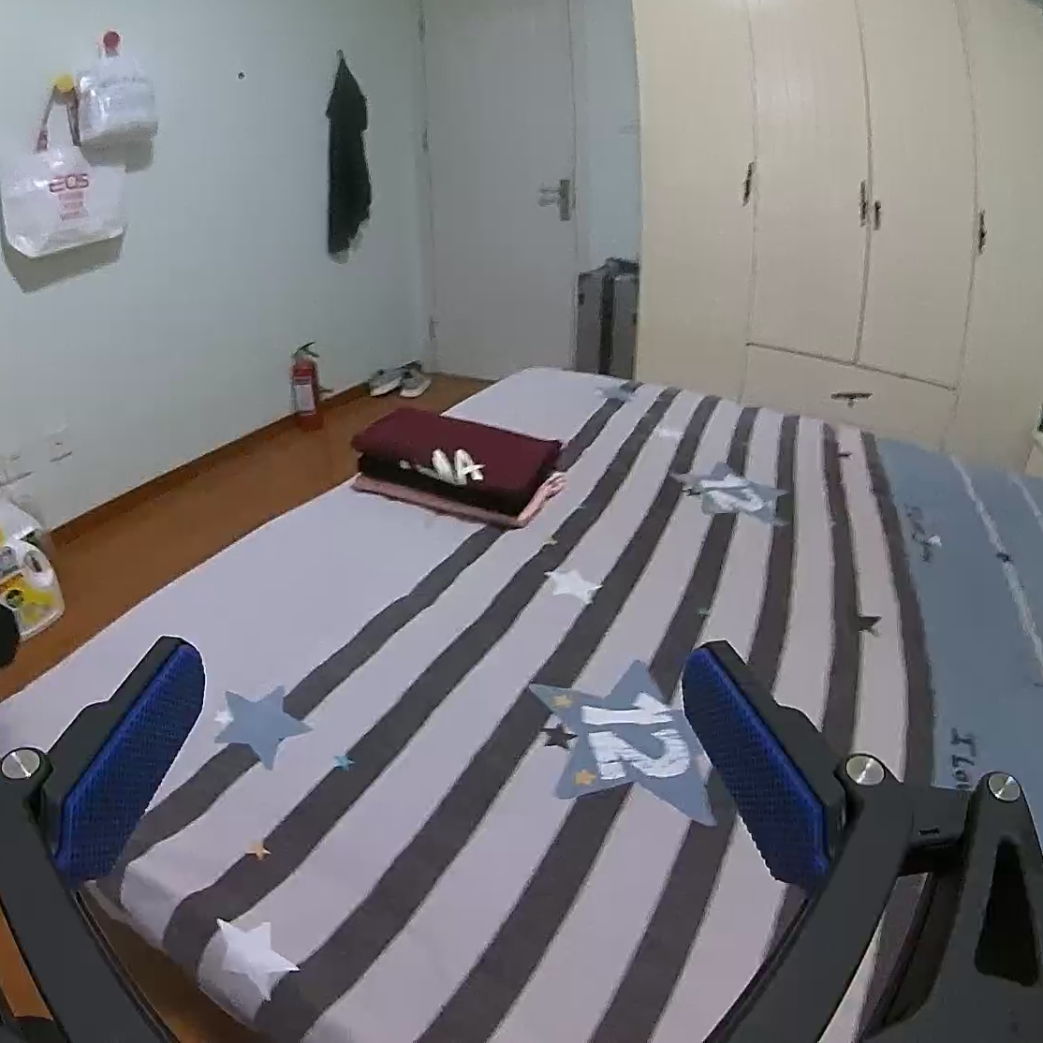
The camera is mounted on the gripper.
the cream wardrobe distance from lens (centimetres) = 119
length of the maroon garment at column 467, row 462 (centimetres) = 30
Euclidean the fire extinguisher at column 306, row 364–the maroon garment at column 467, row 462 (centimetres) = 168
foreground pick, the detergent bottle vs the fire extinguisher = detergent bottle
